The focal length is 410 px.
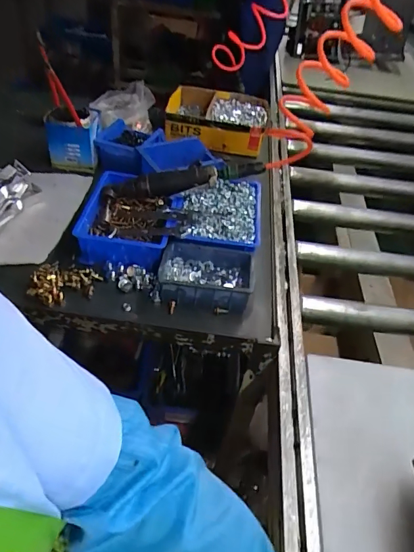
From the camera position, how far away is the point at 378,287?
3.507ft

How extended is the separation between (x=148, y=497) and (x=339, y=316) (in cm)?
51.0

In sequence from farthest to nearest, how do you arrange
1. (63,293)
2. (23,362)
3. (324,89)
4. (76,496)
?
1. (324,89)
2. (63,293)
3. (76,496)
4. (23,362)

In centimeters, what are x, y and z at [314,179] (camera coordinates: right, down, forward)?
(27.4, -24.7, 105.7)

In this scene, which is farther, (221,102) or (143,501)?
(221,102)

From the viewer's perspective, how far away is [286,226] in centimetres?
85.0

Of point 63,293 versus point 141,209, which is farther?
point 141,209

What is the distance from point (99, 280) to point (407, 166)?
2.965ft

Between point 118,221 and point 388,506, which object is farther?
point 118,221

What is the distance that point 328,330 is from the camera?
47.61 inches

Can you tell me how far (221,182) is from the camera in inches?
30.60

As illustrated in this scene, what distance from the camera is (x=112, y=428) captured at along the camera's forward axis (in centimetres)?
28.7

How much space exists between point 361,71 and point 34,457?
1.668 m

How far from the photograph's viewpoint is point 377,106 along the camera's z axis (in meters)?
1.395

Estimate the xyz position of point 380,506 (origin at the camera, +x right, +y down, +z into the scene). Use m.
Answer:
(0.214, 0.283, 0.510)

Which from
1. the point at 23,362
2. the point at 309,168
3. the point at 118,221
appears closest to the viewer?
the point at 23,362

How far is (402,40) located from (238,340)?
1.568m

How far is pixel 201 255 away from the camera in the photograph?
2.230ft

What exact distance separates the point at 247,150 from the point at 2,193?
568 mm

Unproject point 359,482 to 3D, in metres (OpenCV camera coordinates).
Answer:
(0.193, 0.262, 0.525)

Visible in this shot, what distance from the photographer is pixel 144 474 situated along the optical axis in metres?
0.287

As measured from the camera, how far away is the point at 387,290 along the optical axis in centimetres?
107.6

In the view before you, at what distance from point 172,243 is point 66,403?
1.398 feet
